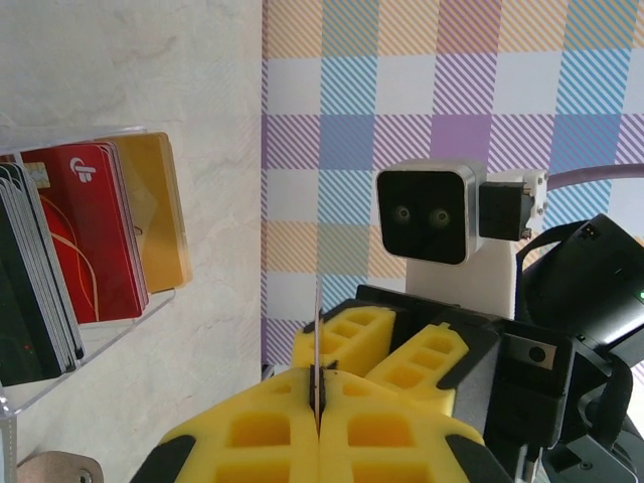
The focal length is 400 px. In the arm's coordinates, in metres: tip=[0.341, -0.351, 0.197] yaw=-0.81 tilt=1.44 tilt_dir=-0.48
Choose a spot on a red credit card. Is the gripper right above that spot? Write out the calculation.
Red credit card: at (88, 228)
Where the gripper would land: left of the image
Gap right in the image ~ 0.075 m
Gap up in the image ~ 0.032 m
Image right, in the arm's axes = (cos(yaw), sin(yaw)) = (cos(-0.81), sin(-0.81)) = (0.689, -0.724)
Image up, in the arm's axes = (-sin(yaw), cos(yaw)) = (0.724, 0.689)
Move = gap right * image right + gap up * image up = 0.075 * (0.689, -0.724) + 0.032 * (0.724, 0.689) = (0.075, -0.032) m
New position = tip + move = (0.341, -0.351) + (0.075, -0.032) = (0.416, -0.383) m
Distance to move = sqrt(0.075**2 + (-0.032)**2) = 0.082 m
Lined up (within 0.02 m)? 0.082 >= 0.02, so no
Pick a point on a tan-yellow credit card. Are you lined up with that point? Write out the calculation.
Tan-yellow credit card: at (144, 153)
Where the gripper would land: left of the image
Gap right in the image ~ 0.099 m
Gap up in the image ~ 0.068 m
Image right, in the arm's axes = (cos(yaw), sin(yaw)) = (cos(-0.81), sin(-0.81)) = (0.689, -0.724)
Image up, in the arm's axes = (-sin(yaw), cos(yaw)) = (0.724, 0.689)
Move = gap right * image right + gap up * image up = 0.099 * (0.689, -0.724) + 0.068 * (0.724, 0.689) = (0.117, -0.025) m
New position = tip + move = (0.341, -0.351) + (0.117, -0.025) = (0.458, -0.376) m
Distance to move = sqrt(0.117**2 + (-0.025)**2) = 0.120 m
Lined up (within 0.02 m)? 0.120 >= 0.02, so no
